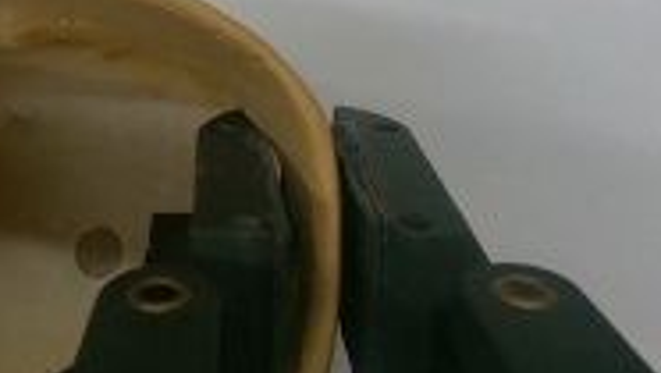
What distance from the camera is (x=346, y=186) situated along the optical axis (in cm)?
9.2

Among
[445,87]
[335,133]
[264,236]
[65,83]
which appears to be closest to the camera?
[264,236]

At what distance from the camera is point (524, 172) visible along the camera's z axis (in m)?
0.160

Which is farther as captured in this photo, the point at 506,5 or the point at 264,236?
the point at 506,5

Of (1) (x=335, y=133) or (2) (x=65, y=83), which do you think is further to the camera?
(2) (x=65, y=83)

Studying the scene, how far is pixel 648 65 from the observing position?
0.539ft

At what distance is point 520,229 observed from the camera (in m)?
0.158

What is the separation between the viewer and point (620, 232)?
15.8 centimetres

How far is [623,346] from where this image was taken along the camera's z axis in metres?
0.069

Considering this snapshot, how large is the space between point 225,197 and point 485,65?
9.4 cm

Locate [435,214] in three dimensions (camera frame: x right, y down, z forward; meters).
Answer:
(0.011, 0.003, 0.083)

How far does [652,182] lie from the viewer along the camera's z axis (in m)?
0.160

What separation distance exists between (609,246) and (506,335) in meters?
0.096

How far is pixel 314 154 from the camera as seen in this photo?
0.093 metres

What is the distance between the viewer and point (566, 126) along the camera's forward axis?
16.2cm

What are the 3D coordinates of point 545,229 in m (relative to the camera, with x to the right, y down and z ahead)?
(0.041, 0.008, 0.158)

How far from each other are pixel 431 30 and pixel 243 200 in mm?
94

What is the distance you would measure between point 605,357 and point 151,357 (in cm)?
3.7

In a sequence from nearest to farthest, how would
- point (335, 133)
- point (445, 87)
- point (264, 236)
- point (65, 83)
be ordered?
point (264, 236) < point (335, 133) < point (65, 83) < point (445, 87)

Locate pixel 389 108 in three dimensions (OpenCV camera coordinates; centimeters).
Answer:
(1.2, -1.6, 16.3)

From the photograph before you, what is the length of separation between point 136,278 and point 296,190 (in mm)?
27

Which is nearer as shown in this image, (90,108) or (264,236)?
(264,236)
